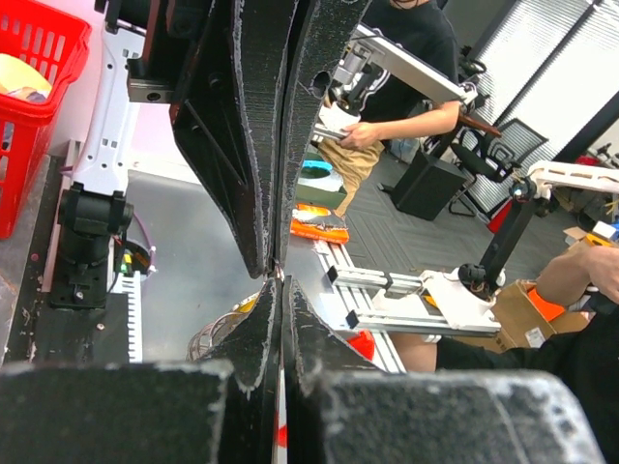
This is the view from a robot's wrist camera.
> What is the depth value of point column 439, row 313?
Estimated at 96.3 cm.
> In this image, which is closer: point column 518, row 32 or point column 400, row 74?
Closer: point column 400, row 74
> What is the true 3D distance from point column 518, row 32 to point column 507, row 103?
I get 71.2 cm.
> What's the camera depth reading for point column 103, row 83?
The depth is 45.1 cm.
